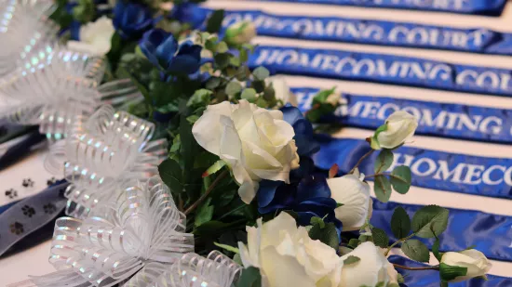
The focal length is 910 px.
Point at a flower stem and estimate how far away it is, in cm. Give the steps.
Pixel: (417, 268)
Opposite edges: (393, 265), (438, 268)
Apparent span = sqrt((438 - 393)^2 + (268 - 265)^2) = 45 px
Physical span: about 3.4 cm
Distance from the camera = focal length * physical span / apparent span = 910 * 3.4 / 45 = 68.8 cm
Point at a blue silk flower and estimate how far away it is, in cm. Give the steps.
Pixel: (301, 180)
Opposite edges: (294, 107), (303, 225)
Apparent span = sqrt((303 - 294)^2 + (225 - 107)^2) = 118 px
Physical span: about 9.3 cm
Distance from the camera = focal length * physical span / apparent span = 910 * 9.3 / 118 = 71.7 cm
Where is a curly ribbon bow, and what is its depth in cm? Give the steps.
Pixel: (105, 157)
Opposite edges: (65, 193), (154, 124)
Apparent span = sqrt((154 - 65)^2 + (193 - 124)^2) = 113 px
Physical span: about 9.9 cm
Distance from the camera = focal length * physical span / apparent span = 910 * 9.9 / 113 = 79.7 cm
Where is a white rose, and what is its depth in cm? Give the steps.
Pixel: (249, 143)
Opposite edges: (204, 112), (289, 170)
Apparent span = sqrt((289 - 204)^2 + (170 - 112)^2) = 103 px
Physical span: about 7.8 cm
Distance from the camera = focal length * physical span / apparent span = 910 * 7.8 / 103 = 68.9 cm
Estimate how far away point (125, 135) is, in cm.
81.0
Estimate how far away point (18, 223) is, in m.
0.83
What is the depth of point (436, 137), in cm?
93.6
